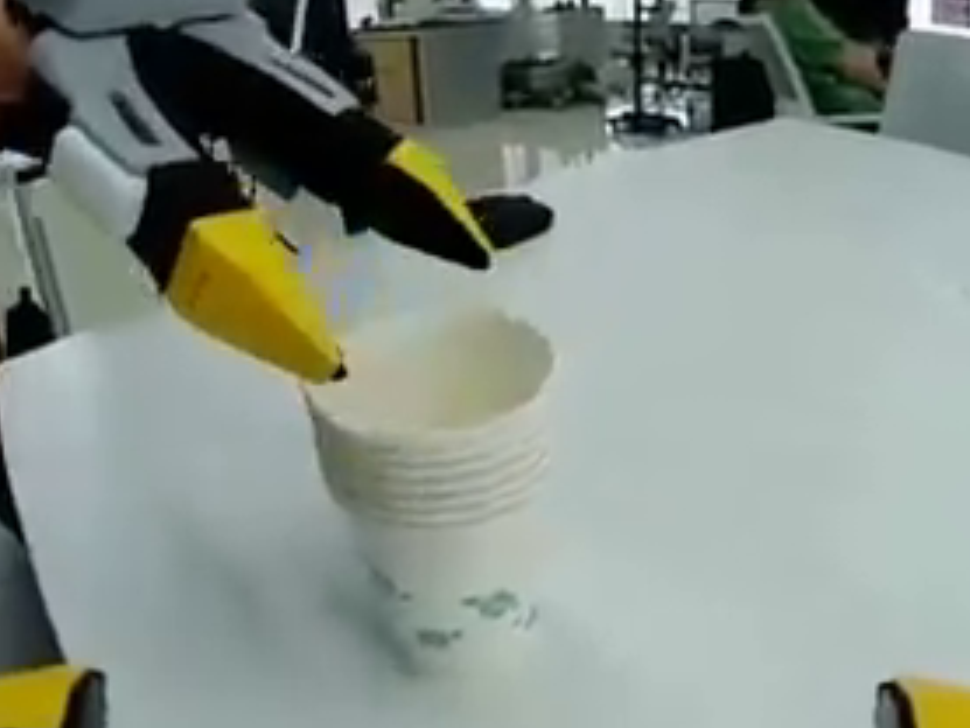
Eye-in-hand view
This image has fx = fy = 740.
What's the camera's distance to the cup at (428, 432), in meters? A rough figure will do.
0.18 m.
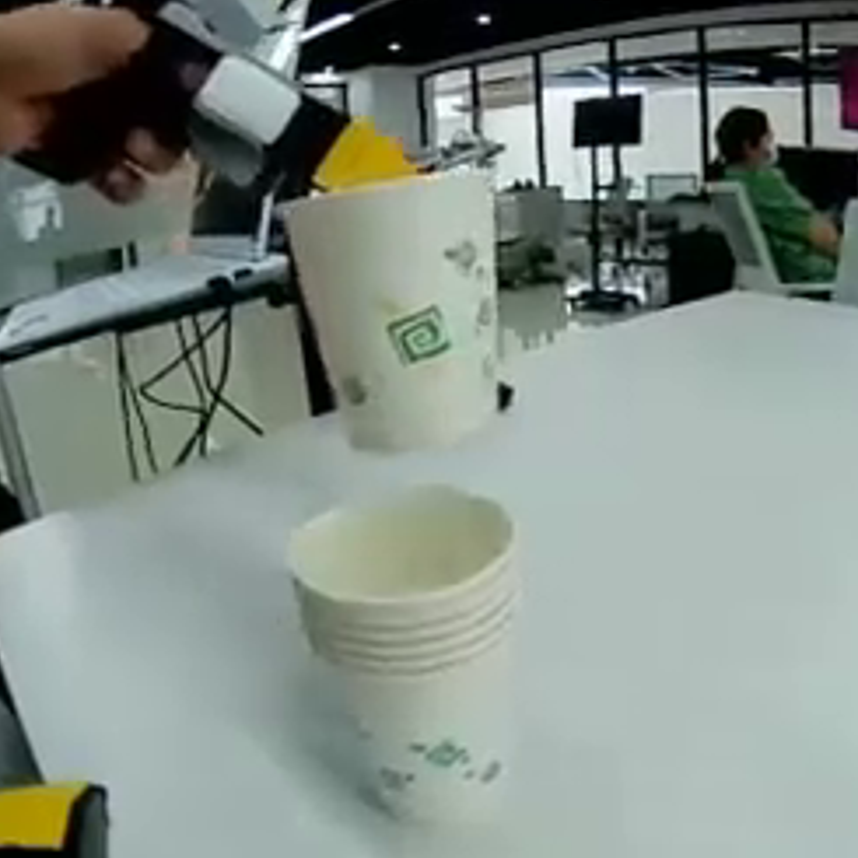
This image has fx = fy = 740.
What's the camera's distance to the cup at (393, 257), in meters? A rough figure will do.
0.21 m.
